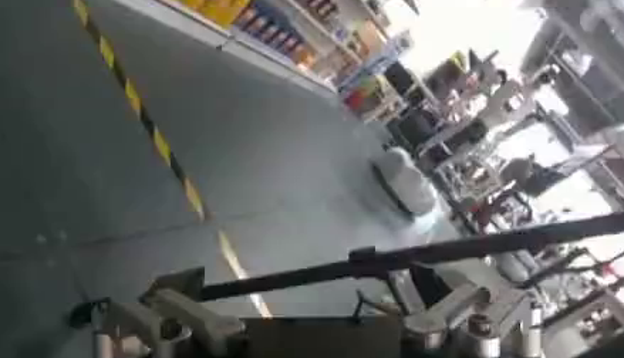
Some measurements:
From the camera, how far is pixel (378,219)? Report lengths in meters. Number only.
2.981

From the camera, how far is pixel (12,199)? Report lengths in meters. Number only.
0.779

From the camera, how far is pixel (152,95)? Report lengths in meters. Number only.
1.486

